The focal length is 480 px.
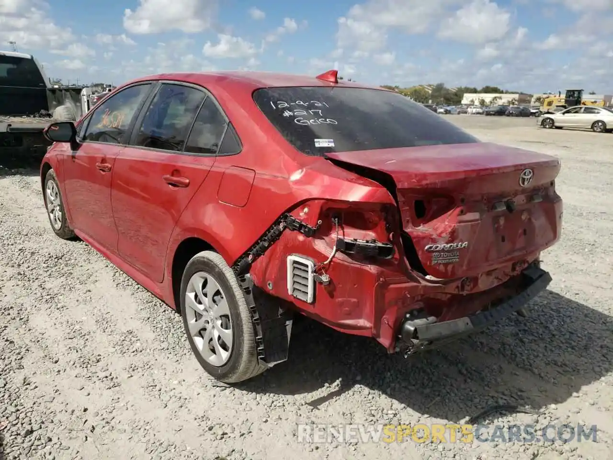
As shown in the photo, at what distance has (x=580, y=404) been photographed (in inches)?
109

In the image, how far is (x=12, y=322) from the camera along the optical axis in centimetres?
353

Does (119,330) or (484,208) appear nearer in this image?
(484,208)

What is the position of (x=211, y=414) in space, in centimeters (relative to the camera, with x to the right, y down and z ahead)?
(-52, 101, 264)

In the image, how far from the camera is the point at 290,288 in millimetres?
2375

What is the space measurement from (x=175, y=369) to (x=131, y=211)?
3.92ft

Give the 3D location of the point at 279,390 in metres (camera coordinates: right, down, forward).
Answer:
(-0.16, 0.96, 2.86)

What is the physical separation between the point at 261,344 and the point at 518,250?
1.47 meters

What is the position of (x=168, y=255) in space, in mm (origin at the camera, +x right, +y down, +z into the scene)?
(-902, 168, 3156)

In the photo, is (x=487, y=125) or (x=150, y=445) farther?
(x=487, y=125)

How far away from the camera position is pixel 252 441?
246cm

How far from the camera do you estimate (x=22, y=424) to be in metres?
2.51

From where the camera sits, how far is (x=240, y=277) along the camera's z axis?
2.62 metres

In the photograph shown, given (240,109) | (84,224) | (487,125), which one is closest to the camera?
(240,109)

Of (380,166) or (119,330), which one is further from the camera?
(119,330)

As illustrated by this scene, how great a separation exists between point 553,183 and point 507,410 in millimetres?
1369

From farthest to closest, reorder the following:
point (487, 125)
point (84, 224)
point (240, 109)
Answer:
1. point (487, 125)
2. point (84, 224)
3. point (240, 109)

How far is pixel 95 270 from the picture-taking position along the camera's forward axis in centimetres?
452

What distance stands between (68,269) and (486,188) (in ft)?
12.6

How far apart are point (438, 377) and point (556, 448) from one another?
0.74 meters

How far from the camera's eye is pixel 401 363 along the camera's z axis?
3.14 metres

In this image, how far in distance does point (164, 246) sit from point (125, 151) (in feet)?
2.96

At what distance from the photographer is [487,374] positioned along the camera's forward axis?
3033 mm
